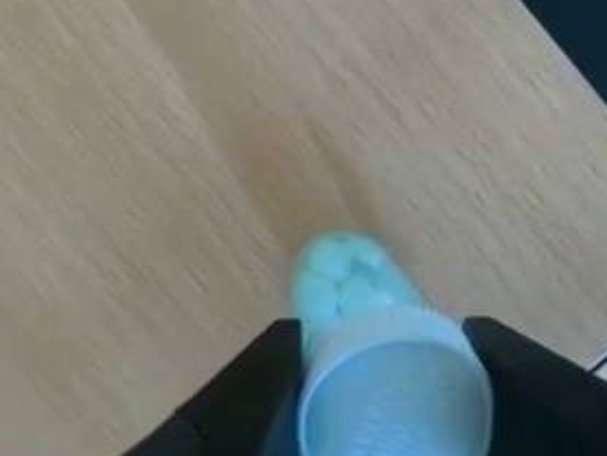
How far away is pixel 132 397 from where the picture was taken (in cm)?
14.7

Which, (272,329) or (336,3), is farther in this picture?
(336,3)

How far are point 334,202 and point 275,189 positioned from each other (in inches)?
0.48

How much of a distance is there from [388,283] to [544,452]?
4.9 cm

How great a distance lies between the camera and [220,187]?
0.468 ft

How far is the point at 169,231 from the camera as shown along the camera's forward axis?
0.144m

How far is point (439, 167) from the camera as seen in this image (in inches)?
5.58

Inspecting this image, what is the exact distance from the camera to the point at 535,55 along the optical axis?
0.457 ft

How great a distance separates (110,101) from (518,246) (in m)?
0.088

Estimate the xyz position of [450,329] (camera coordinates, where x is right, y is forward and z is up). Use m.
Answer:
(0.018, 0.088, -0.013)

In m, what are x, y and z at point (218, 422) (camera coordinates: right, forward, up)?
(-0.009, 0.072, -0.020)

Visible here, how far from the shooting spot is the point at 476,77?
140 millimetres

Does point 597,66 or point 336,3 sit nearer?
point 336,3

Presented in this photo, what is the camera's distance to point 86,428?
14.8 centimetres

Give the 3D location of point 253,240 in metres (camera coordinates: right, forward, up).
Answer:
(-0.010, 0.144, -0.002)

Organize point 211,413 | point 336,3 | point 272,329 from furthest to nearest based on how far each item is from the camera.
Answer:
point 336,3 → point 272,329 → point 211,413

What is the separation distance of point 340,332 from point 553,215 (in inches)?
2.88

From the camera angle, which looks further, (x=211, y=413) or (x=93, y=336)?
(x=93, y=336)

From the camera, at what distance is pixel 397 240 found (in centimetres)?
14.3

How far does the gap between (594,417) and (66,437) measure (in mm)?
114

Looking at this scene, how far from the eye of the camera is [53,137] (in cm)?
14.2

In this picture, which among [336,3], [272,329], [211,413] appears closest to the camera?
[211,413]
